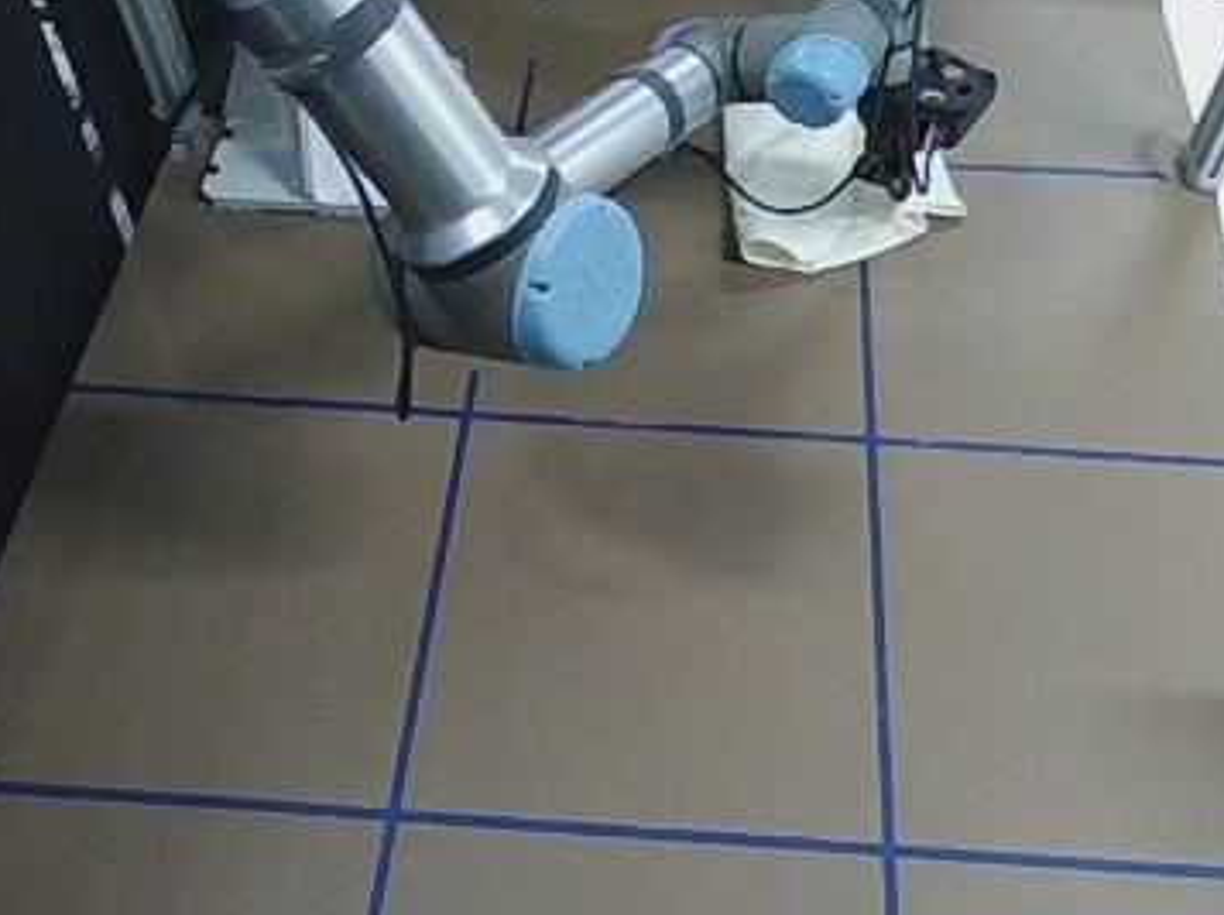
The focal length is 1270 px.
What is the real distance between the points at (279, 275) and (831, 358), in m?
0.59
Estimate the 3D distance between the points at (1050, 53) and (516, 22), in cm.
67.1
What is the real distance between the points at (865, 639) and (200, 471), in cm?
64.3
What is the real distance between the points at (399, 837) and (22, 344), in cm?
64.3
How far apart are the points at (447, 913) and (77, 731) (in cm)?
35.3
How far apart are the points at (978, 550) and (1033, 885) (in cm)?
30.6
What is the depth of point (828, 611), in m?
1.12
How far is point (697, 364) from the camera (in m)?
1.29
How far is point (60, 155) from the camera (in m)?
1.30
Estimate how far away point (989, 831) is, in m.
1.01
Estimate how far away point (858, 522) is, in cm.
118.2
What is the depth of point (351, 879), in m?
0.99
